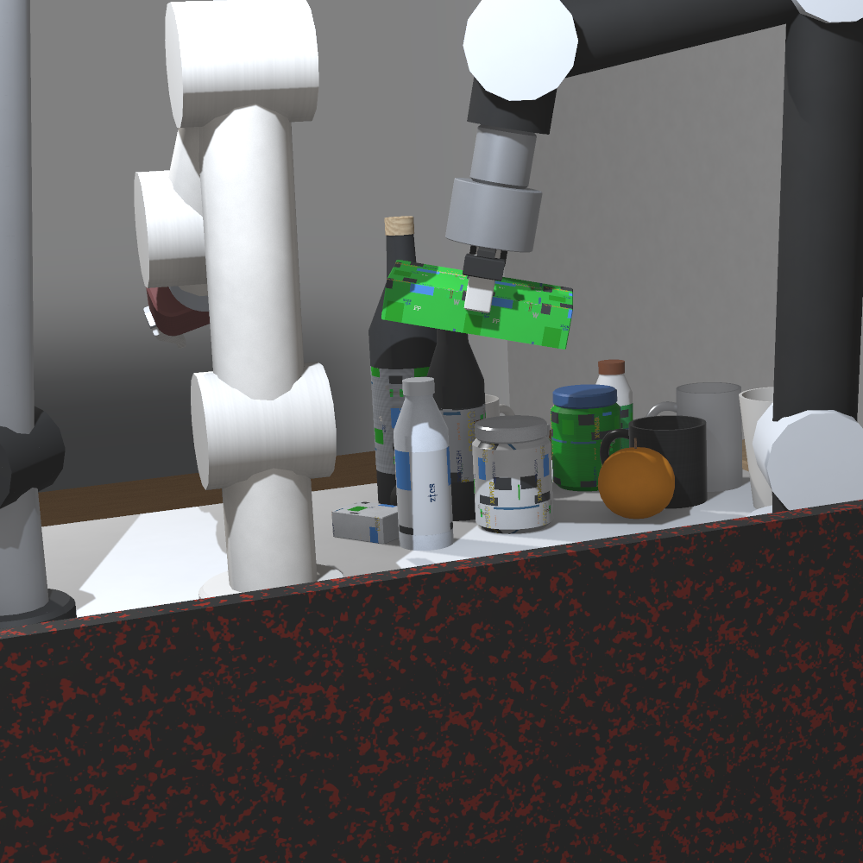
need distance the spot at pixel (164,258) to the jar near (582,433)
roughly 0.6 m
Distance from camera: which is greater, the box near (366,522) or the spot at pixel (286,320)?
the box near (366,522)
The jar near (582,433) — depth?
roughly 1.7 m
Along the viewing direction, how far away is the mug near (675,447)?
roughly 1.6 m
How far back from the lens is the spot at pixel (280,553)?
roughly 1.3 m
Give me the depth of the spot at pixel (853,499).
roughly 1.4 m
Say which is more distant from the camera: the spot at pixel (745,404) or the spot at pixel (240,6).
the spot at pixel (745,404)
